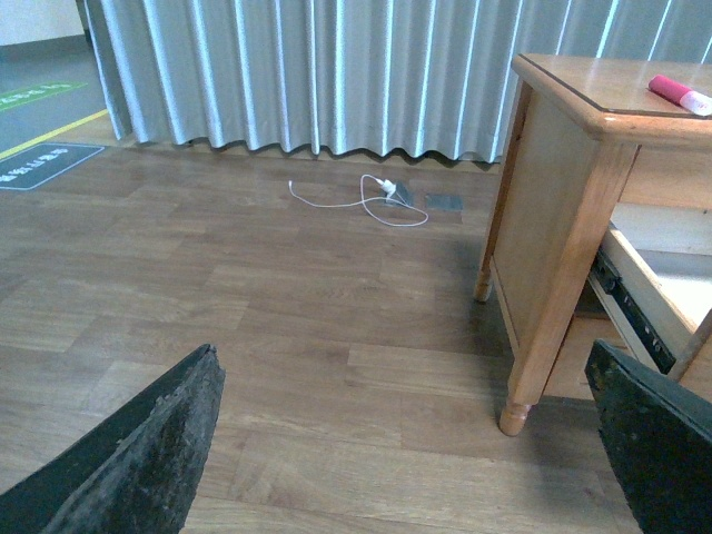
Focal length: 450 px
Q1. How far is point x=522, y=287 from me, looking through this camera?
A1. Its depth is about 696 mm.

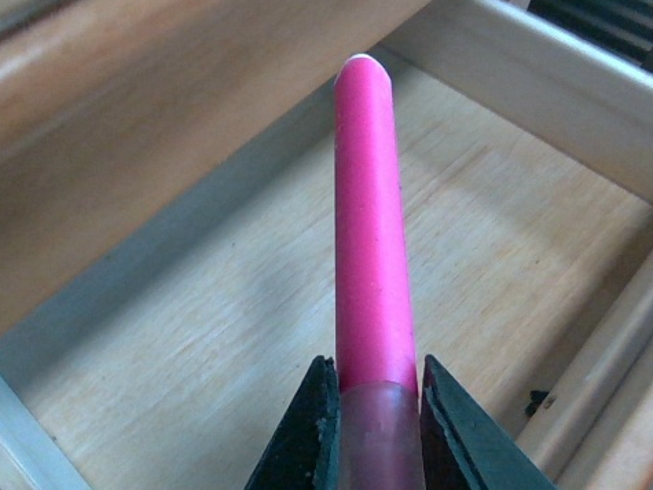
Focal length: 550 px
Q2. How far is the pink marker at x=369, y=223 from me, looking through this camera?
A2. Its depth is about 120 mm.

